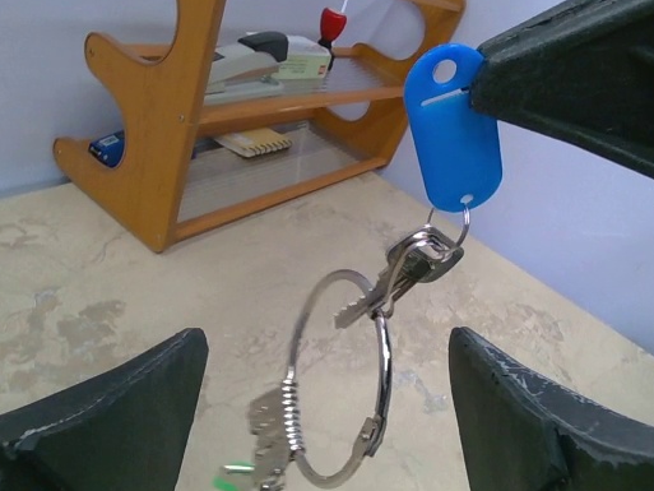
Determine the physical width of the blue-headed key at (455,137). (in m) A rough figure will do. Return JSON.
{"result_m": 0.02}
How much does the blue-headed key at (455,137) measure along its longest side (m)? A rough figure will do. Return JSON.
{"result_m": 0.04}
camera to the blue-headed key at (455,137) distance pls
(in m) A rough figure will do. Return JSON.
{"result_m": 0.13}
